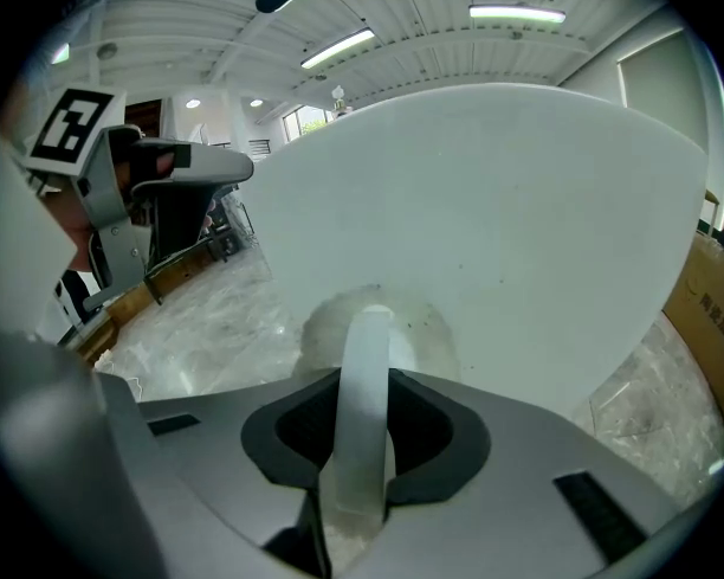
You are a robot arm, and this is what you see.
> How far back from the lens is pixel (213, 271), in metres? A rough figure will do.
1.75 metres, roughly.
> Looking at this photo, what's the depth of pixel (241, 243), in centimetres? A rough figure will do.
Pixel (241, 243) sits about 238 centimetres away.
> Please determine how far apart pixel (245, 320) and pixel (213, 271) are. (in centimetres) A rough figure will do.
About 150 centimetres.
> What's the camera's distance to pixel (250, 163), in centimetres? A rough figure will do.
It's 14 centimetres away.
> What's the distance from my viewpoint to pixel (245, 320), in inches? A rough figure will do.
Estimated at 33 inches.
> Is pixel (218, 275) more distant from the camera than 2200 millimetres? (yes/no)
No
